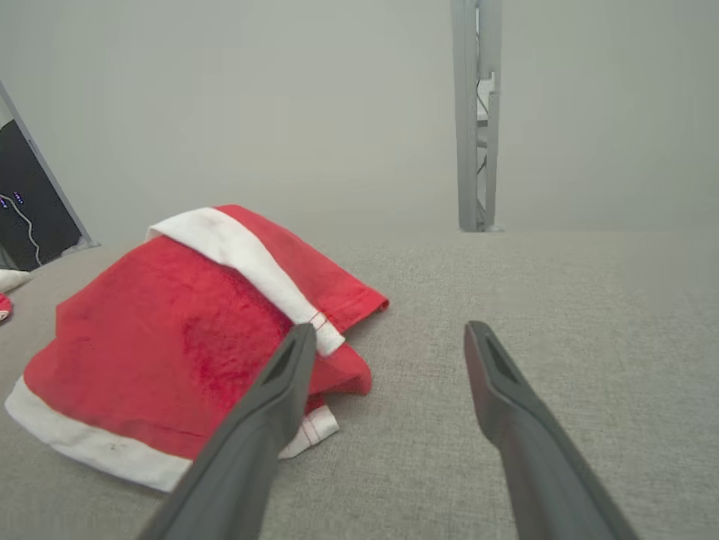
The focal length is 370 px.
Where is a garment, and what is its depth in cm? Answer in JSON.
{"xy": [173, 327], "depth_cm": 15.9}
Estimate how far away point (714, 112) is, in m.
0.522
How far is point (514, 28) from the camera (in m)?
0.535
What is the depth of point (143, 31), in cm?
64.4
